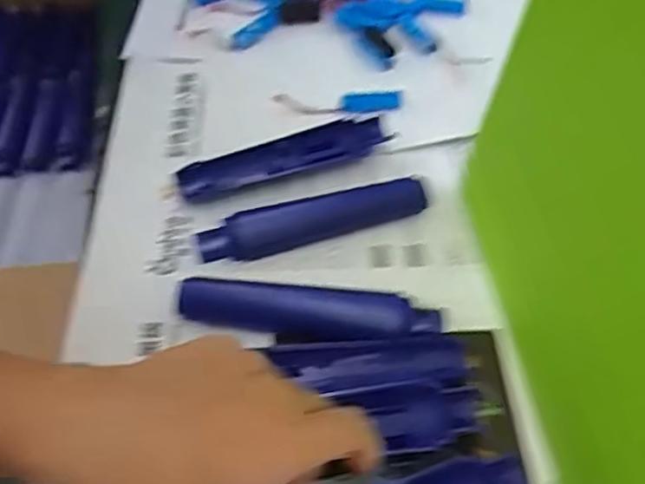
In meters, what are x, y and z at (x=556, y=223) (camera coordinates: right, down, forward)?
(0.164, -0.013, 0.479)

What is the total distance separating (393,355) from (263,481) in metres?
0.15

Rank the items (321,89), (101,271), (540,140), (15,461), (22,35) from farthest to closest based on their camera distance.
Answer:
(22,35), (321,89), (101,271), (540,140), (15,461)

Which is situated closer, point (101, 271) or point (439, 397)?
point (439, 397)

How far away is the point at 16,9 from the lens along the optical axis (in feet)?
2.83

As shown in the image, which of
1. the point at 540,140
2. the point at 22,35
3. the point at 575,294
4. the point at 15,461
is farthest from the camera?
the point at 22,35

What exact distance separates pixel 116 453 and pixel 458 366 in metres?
0.21

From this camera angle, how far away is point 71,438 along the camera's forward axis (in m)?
0.28

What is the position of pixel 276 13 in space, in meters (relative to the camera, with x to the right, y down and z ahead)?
(-0.041, -0.202, 0.608)

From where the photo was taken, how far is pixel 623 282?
0.50 m

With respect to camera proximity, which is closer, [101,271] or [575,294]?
[575,294]

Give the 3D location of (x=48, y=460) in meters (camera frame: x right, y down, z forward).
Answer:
(-0.109, 0.087, 0.275)

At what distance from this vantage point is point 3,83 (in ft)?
2.65

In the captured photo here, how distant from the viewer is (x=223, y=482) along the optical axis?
276 mm

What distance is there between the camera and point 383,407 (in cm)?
39.7

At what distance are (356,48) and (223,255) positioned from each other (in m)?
0.26

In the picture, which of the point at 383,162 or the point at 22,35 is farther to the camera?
the point at 22,35

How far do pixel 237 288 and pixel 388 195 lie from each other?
0.14 meters

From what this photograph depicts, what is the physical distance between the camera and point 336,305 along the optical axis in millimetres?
427

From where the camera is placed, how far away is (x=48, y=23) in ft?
2.76

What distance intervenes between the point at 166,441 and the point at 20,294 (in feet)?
1.22

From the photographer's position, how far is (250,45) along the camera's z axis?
0.60 meters

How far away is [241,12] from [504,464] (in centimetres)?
44.2
